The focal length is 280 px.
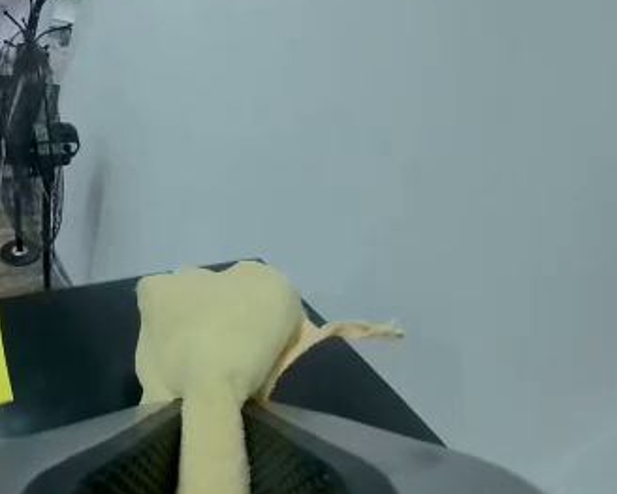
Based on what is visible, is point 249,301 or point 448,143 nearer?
point 249,301

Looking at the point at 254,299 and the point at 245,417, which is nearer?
the point at 245,417

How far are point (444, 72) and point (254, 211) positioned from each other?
468 mm

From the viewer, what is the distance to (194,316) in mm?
106

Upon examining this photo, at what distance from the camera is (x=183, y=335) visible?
100 mm

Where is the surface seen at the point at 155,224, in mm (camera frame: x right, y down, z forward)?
(-491, -81, 829)

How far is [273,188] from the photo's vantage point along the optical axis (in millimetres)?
632

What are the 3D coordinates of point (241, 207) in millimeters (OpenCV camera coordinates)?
(-157, -97, 673)

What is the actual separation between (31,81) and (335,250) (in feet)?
3.579

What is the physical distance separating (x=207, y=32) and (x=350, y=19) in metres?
0.405

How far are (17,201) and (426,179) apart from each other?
4.299 ft

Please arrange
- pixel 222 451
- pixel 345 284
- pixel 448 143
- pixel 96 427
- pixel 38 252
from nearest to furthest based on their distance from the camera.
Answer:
pixel 96 427, pixel 222 451, pixel 448 143, pixel 345 284, pixel 38 252

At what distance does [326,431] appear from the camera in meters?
0.078

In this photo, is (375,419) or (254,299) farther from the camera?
(375,419)

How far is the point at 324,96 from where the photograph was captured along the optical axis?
1.821 feet

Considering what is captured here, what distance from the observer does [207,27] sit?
2.131 feet

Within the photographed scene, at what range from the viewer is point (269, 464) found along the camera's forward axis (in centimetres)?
7.6

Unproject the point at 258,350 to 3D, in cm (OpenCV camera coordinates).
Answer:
(-1.8, 4.0, 10.5)

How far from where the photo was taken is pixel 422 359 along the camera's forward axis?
1.710 ft

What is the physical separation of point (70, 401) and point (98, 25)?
1596 mm

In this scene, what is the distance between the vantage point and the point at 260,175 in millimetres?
642

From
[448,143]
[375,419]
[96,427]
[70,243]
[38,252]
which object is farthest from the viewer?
[38,252]

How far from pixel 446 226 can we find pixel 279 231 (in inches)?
13.01
